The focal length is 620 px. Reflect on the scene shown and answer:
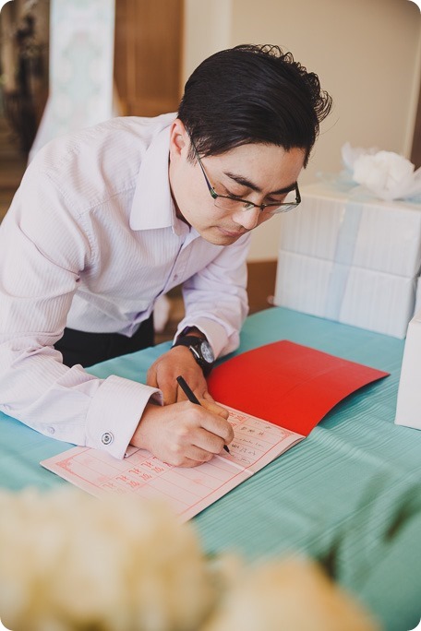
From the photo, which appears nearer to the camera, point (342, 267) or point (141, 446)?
point (141, 446)

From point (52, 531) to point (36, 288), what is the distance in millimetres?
790

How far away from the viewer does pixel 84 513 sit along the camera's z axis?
299 millimetres

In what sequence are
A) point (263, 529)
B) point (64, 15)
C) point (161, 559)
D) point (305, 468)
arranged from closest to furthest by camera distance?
point (161, 559), point (263, 529), point (305, 468), point (64, 15)

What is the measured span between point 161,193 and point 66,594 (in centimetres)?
97

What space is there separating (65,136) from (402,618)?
3.28 ft

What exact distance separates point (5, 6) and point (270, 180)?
10978 mm

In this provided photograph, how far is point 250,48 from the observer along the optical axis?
1.06 metres

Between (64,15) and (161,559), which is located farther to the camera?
(64,15)

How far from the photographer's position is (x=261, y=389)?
3.78 feet

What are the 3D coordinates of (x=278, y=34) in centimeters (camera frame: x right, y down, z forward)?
(39, -162, 354)

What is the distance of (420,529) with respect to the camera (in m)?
0.76

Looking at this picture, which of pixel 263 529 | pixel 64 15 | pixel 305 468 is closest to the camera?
pixel 263 529

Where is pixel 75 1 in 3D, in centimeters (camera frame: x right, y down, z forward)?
(-75, -174, 340)

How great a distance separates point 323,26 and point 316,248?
8.81 feet

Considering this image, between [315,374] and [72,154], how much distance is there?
63 centimetres

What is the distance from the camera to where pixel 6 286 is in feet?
3.39

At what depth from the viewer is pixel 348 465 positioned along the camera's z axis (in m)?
0.92

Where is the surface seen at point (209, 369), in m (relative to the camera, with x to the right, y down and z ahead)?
(0.00, 0.11, 1.23)

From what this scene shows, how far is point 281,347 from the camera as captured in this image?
4.47ft

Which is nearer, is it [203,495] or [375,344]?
[203,495]

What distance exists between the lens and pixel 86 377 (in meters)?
1.03

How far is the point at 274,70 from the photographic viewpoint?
0.98 metres
